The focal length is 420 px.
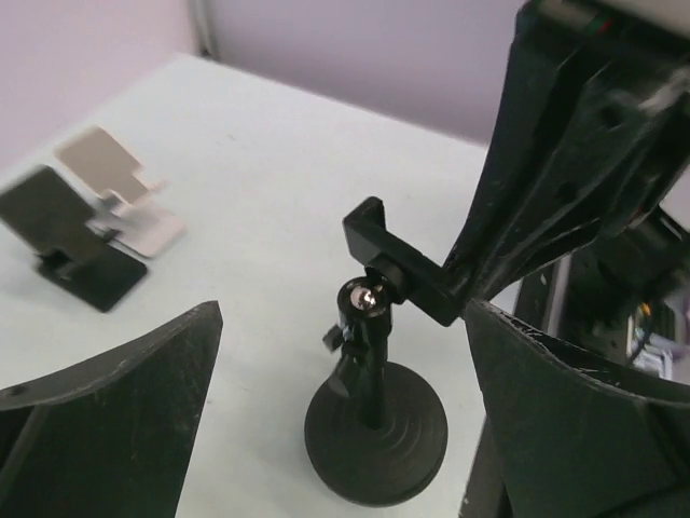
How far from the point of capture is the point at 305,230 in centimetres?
55.5

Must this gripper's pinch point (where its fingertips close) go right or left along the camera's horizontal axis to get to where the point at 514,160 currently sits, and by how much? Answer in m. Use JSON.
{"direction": "right", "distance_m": 0.067}

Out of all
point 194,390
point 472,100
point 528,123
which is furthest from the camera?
point 472,100

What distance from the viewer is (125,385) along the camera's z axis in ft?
0.28

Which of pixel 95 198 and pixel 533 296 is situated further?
pixel 533 296

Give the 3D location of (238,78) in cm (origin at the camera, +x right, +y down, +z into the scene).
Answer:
(-20.6, -34.4, 78.4)

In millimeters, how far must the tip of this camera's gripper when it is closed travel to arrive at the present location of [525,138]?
94

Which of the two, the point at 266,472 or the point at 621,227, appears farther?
the point at 266,472

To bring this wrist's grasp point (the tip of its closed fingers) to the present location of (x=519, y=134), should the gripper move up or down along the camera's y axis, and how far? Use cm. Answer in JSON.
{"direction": "up", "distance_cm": 6.6}

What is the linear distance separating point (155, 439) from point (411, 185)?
0.56 meters

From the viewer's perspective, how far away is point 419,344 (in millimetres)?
460

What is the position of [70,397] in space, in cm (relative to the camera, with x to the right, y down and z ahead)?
(-5.0, 2.4, 7.5)

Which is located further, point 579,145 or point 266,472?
point 266,472

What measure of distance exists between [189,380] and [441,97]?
2.340ft

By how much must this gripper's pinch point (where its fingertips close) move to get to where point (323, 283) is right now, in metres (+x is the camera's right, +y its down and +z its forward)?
(-0.028, 0.007, 0.355)

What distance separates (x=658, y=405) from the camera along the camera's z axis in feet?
0.20

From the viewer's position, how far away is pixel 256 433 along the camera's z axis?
0.39 metres

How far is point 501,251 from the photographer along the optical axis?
0.18 m

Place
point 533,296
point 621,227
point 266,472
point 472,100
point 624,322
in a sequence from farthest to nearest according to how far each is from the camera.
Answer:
point 472,100 > point 533,296 > point 624,322 > point 266,472 > point 621,227

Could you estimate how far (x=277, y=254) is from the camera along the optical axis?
0.53 meters

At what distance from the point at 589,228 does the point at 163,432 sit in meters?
0.19

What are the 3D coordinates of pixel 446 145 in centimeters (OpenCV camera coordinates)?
(16.1, -19.2, 69.0)

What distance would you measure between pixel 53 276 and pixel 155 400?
464mm

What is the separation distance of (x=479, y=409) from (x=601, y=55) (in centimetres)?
36.0

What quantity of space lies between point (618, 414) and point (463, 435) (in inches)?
14.64

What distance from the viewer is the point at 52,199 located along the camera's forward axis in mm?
416

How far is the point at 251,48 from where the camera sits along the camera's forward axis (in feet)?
2.62
